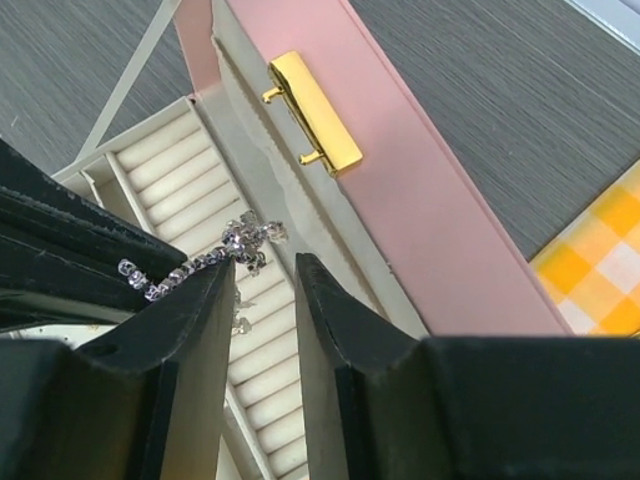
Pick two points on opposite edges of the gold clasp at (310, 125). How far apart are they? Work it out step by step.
Physical size: about 3.2 cm
Edge pixels: (270, 62), (340, 172)
Size in pixels = sqrt((340 - 270)^2 + (172 - 62)^2) = 130 px
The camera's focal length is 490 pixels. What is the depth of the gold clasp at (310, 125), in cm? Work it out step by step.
Depth = focal length * physical size / size in pixels = 490 * 3.2 / 130 = 12.1 cm
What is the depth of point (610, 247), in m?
0.315
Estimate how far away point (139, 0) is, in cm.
41.5
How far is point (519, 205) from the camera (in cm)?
33.5
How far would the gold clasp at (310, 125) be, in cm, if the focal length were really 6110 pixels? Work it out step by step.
Depth = focal length * physical size / size in pixels = 6110 * 3.2 / 130 = 150.4 cm
